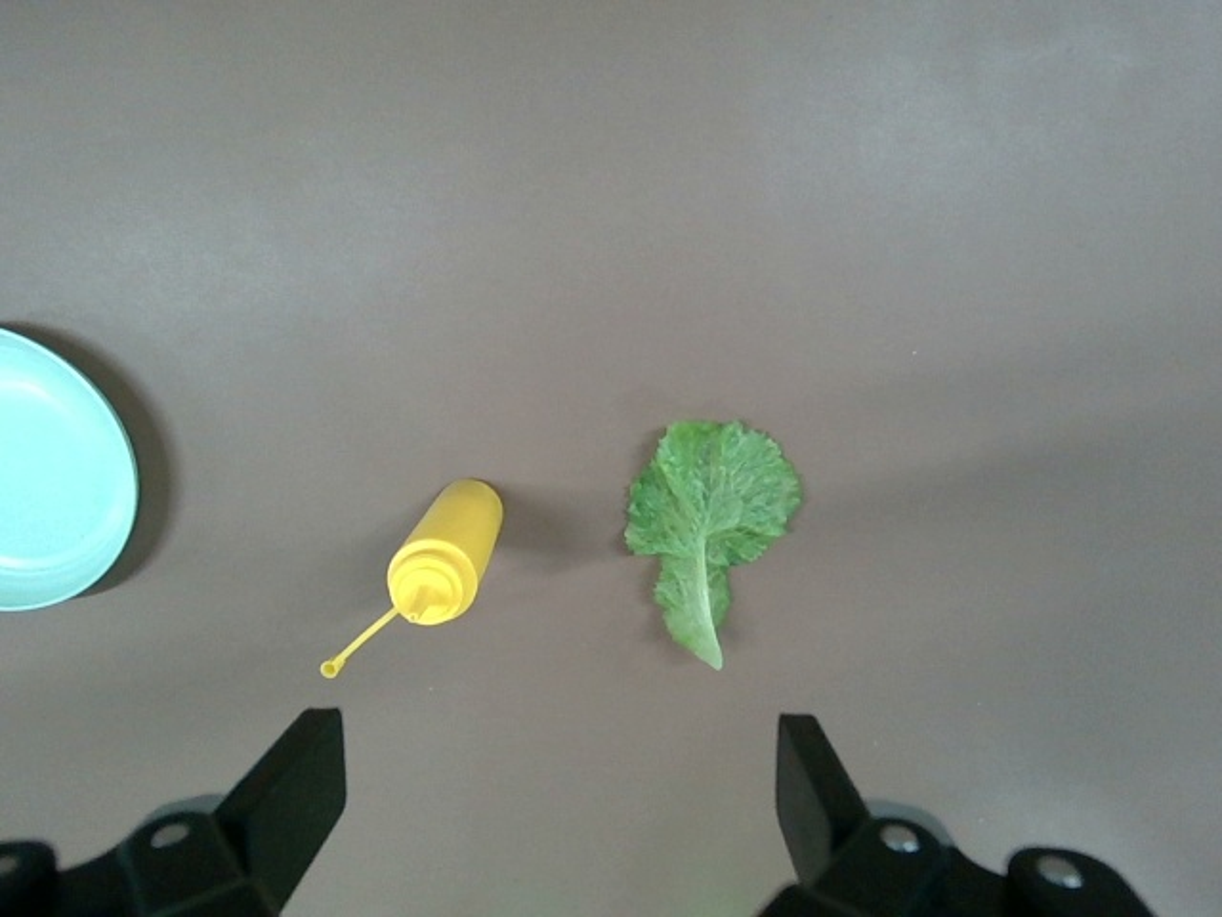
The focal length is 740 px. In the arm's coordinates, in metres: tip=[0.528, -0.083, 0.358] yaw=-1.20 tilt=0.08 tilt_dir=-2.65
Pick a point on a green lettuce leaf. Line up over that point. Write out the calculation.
Green lettuce leaf: pixel (715, 497)
Where the gripper would land: (589, 444)
Error right in the image ≈ 0.086 m
Error up in the image ≈ -0.033 m
Image right, in the arm's axes = (cos(yaw), sin(yaw)) = (cos(-1.20), sin(-1.20)) = (0.362, -0.932)
Image up, in the arm's axes = (-sin(yaw), cos(yaw)) = (0.932, 0.362)
Move = error right × image right + error up × image up = 0.086 × (0.362, -0.932) + (-0.033) × (0.932, 0.362) = (0.000, -0.092) m
New position = tip + move = (0.528, -0.083) + (0.000, -0.092) = (0.528, -0.175) m
Distance to move = √(0.000² + (-0.092)²) = 0.092 m
Lined up before the move (within 0.02 m)? 0.092 ≥ 0.02, so no
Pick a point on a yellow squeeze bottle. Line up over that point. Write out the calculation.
Yellow squeeze bottle: pixel (440, 564)
Where the gripper would land: (589, 444)
Error right in the image ≈ -0.073 m
Error up in the image ≈ -0.033 m
Image right, in the arm's axes = (cos(yaw), sin(yaw)) = (cos(-1.20), sin(-1.20)) = (0.362, -0.932)
Image up, in the arm's axes = (-sin(yaw), cos(yaw)) = (0.932, 0.362)
Move = error right × image right + error up × image up = -0.073 × (0.362, -0.932) + (-0.033) × (0.932, 0.362) = (-0.057, 0.056) m
New position = tip + move = (0.528, -0.083) + (-0.057, 0.056) = (0.471, -0.027) m
Distance to move = √((-0.057)² + 0.056²) = 0.080 m
Lined up before the move (within 0.02 m)? 0.080 ≥ 0.02, so no
